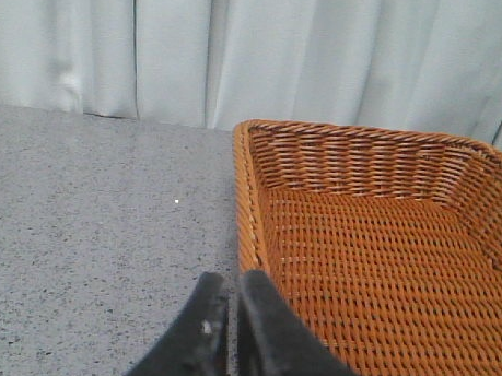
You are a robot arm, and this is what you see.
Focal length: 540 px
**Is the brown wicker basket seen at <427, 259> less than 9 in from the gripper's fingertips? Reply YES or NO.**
NO

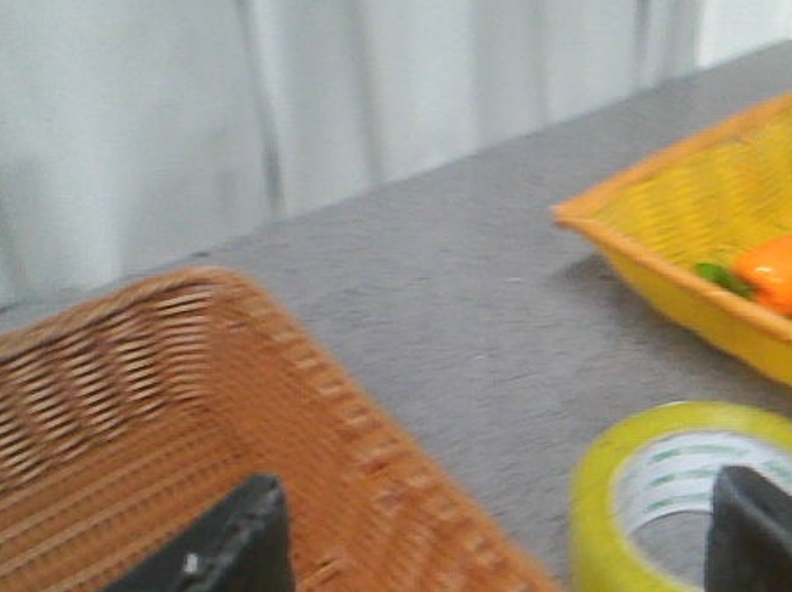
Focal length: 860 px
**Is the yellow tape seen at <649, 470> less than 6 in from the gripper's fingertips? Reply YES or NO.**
NO

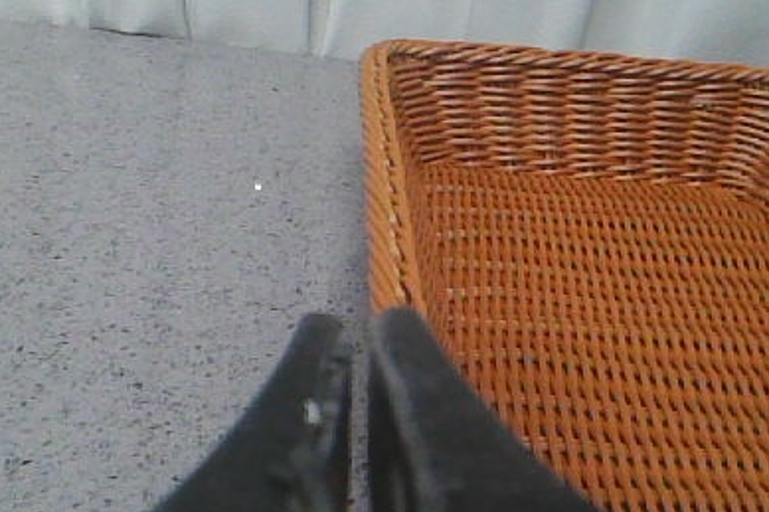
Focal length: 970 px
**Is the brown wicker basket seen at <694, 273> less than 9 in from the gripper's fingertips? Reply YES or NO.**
NO

